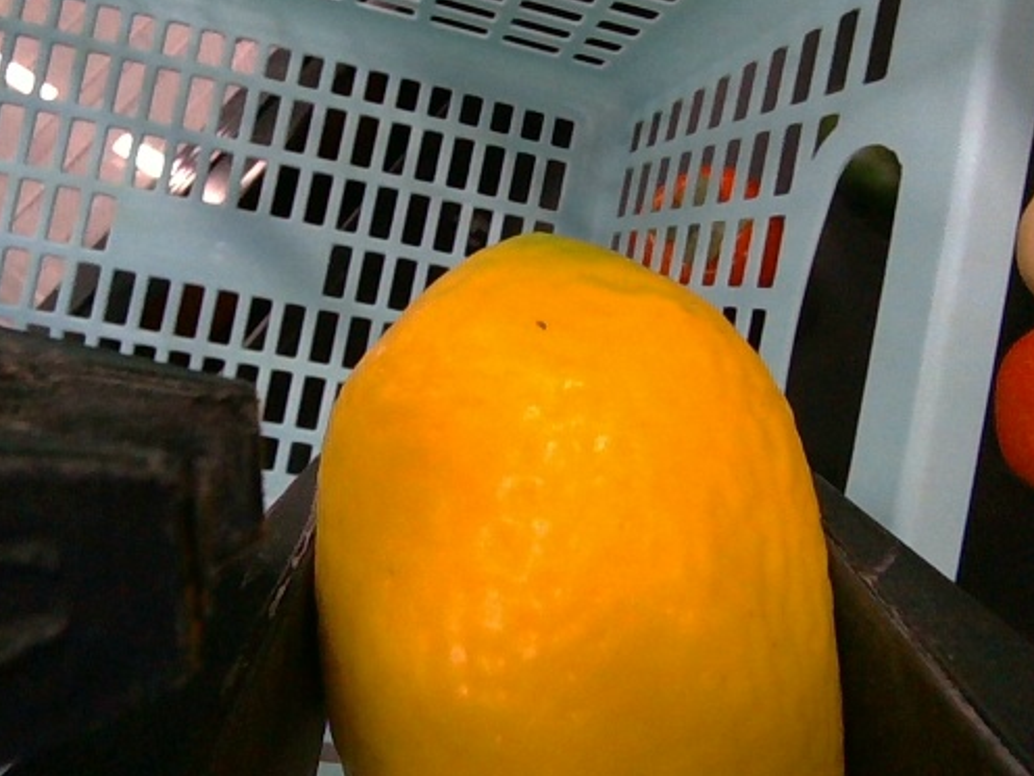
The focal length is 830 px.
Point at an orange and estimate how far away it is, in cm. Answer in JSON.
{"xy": [572, 564], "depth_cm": 6.4}
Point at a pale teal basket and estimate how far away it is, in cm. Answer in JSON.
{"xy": [190, 69], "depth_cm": 32.5}
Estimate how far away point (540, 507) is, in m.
0.066
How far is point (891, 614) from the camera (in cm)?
6.8
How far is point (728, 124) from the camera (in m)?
0.273
